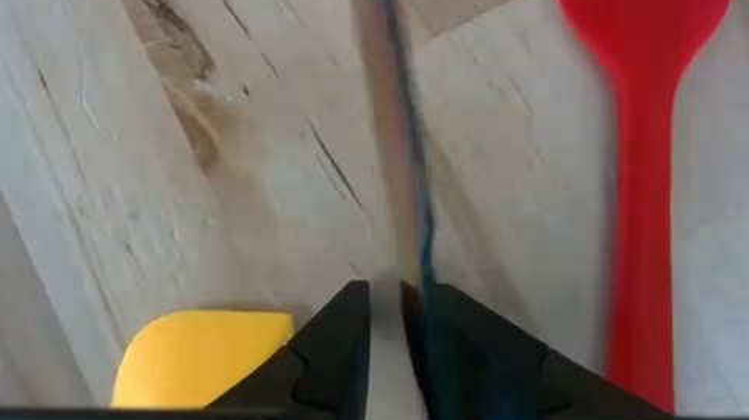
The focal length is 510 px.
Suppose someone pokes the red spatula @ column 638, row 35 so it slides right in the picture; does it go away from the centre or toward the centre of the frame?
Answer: Away from the centre.
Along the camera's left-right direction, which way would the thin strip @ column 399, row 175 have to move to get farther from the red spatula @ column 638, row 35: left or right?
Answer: Left.
